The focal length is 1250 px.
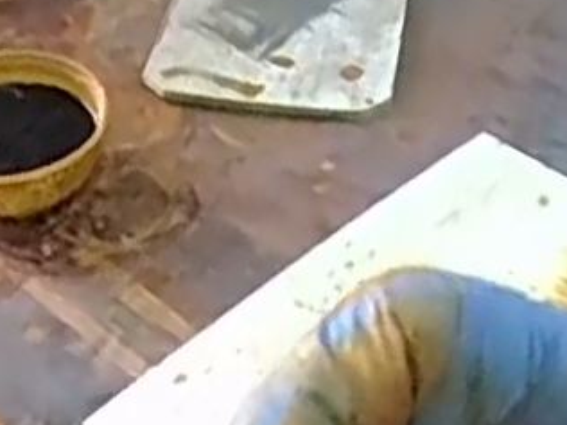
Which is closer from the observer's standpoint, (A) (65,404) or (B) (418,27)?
(A) (65,404)

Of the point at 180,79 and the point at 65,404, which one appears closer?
the point at 65,404

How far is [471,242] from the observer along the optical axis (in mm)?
694

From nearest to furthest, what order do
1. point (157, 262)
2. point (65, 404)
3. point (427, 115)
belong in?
point (65, 404) < point (157, 262) < point (427, 115)

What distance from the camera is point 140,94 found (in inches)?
30.92

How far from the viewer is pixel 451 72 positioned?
2.653 feet

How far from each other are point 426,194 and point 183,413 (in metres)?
0.191

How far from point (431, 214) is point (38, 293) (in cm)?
21.9

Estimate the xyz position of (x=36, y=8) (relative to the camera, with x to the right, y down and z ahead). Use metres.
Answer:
(-0.171, -0.141, 0.864)

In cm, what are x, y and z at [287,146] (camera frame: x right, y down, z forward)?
(0.3, -4.0, 75.3)

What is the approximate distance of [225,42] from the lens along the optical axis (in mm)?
817

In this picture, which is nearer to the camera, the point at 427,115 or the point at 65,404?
the point at 65,404

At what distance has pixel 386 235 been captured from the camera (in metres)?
0.686

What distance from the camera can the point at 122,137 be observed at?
76.9 centimetres

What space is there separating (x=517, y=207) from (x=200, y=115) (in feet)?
0.664

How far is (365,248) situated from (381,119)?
0.404 ft

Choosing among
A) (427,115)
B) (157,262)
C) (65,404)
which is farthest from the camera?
(427,115)

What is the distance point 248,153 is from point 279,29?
0.118 metres

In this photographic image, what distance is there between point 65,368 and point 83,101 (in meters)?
0.177

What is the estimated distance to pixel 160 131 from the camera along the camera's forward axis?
77.0 cm

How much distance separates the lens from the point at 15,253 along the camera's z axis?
0.684 metres

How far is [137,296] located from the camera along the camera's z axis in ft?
2.167

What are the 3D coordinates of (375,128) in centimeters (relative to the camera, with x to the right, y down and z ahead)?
(5.6, -5.1, 75.9)
